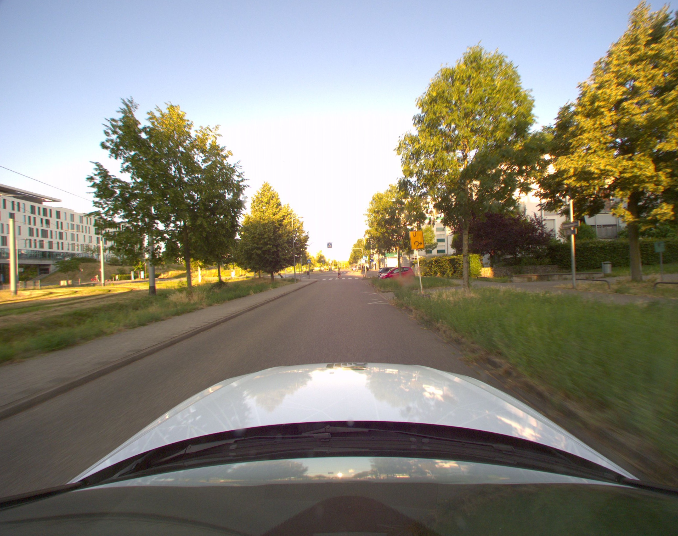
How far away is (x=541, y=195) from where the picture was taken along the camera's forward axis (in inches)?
502

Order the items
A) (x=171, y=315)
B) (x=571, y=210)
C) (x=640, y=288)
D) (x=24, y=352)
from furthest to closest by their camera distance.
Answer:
1. (x=571, y=210)
2. (x=640, y=288)
3. (x=171, y=315)
4. (x=24, y=352)

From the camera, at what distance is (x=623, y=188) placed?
9.90 m

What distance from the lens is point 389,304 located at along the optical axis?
33.6 feet

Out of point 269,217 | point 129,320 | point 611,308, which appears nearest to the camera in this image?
point 611,308

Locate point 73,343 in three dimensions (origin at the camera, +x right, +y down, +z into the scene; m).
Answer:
(-5.67, 1.59, 5.31)

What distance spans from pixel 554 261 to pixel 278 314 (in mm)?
25206

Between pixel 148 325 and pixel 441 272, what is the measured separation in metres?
24.5

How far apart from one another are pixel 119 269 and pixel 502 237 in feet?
309

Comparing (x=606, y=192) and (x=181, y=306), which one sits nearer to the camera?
(x=181, y=306)

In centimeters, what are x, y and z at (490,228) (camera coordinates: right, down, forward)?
(1268, -324, 2185)

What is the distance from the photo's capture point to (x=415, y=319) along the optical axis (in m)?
7.14

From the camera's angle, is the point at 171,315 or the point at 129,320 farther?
the point at 171,315

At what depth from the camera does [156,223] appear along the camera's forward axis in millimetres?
11282

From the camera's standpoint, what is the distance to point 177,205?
9.65 meters

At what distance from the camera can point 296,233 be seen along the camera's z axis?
3056cm

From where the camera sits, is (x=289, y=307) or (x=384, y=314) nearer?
(x=384, y=314)

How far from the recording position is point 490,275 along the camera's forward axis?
21.3m

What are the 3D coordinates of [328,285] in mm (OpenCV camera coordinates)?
(-1356, 1692, 22752)

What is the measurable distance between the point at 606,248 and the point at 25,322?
33.9 meters

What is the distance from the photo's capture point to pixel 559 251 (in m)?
22.2

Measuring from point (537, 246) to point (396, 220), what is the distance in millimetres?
14665

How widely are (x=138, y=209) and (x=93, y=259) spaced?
95286 millimetres
